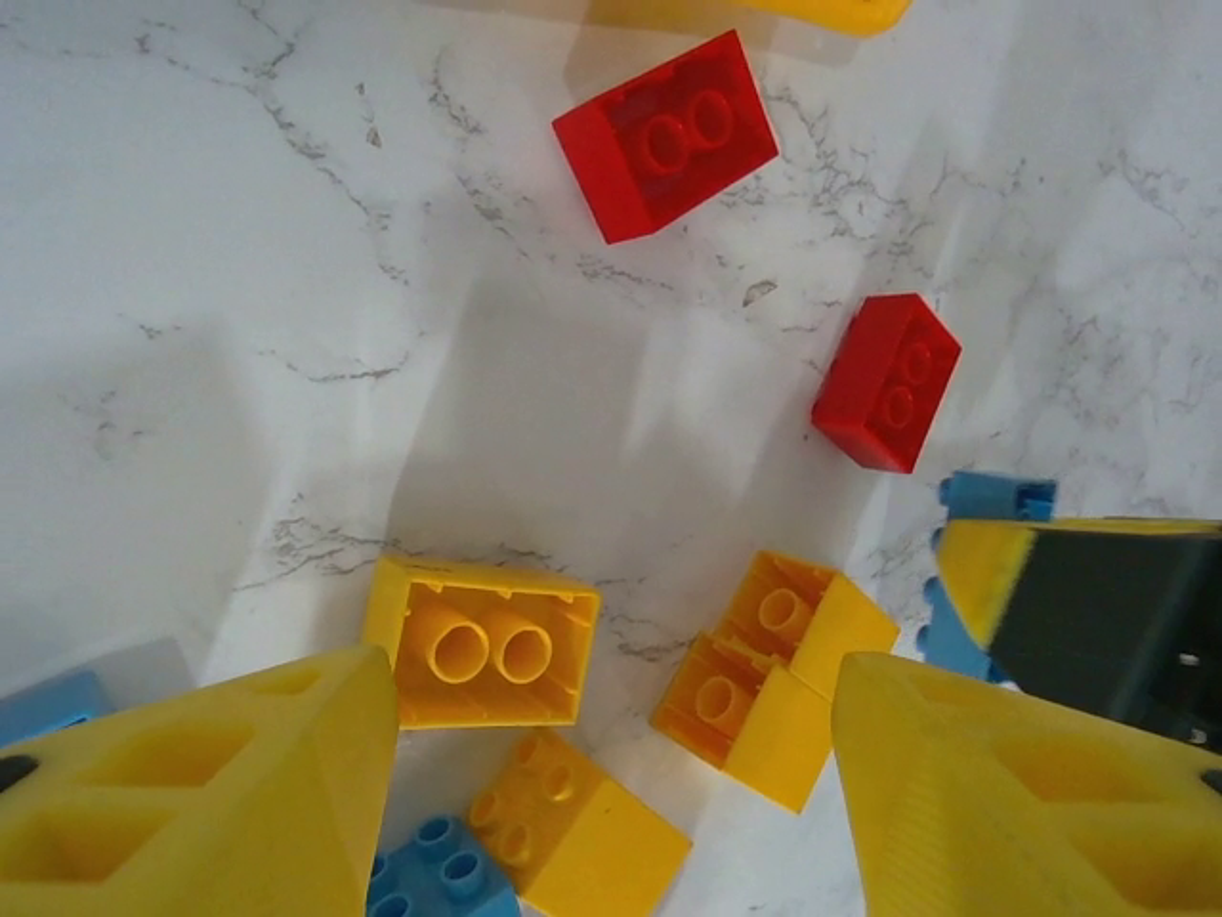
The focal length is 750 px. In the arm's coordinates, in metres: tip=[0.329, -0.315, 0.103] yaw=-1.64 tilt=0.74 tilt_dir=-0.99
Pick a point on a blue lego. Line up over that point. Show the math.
Blue lego: at (440, 877)
Where the gripper would land: (414, 573)
Gap right in the picture ≈ 0.004 m
Gap up in the picture ≈ -0.067 m
Picture right, in the arm's axes = (cos(yaw), sin(yaw)) = (cos(-1.64), sin(-1.64)) = (-0.069, -0.998)
Picture up, in the arm's axes = (-sin(yaw), cos(yaw)) = (0.998, -0.069)
Move = gap right × picture right + gap up × picture up = 0.004 × (-0.069, -0.998) + (-0.067) × (0.998, -0.069) = (-0.067, 0.001) m
Goal = tip + move = (0.329, -0.315) + (-0.067, 0.001) = (0.262, -0.314) m
Length of the move = √((-0.067)² + 0.001²) = 0.067 m
Lined up already (within 0.02 m)? 0.067 ≥ 0.02, so no
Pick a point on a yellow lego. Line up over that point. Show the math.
Yellow lego: at (485, 644)
Where the gripper would land: (414, 573)
Gap right in the picture ≈ 0.015 m
Gap up in the picture ≈ -0.018 m
Picture right, in the arm's axes = (cos(yaw), sin(yaw)) = (cos(-1.64), sin(-1.64)) = (-0.069, -0.998)
Picture up, in the arm's axes = (-sin(yaw), cos(yaw)) = (0.998, -0.069)
Move = gap right × picture right + gap up × picture up = 0.015 × (-0.069, -0.998) + (-0.018) × (0.998, -0.069) = (-0.019, -0.014) m
Goal = tip + move = (0.329, -0.315) + (-0.019, -0.014) = (0.310, -0.329) m
Length of the move = √((-0.019)² + (-0.014)²) = 0.024 m
Lined up already (within 0.02 m)? 0.024 ≥ 0.02, so no
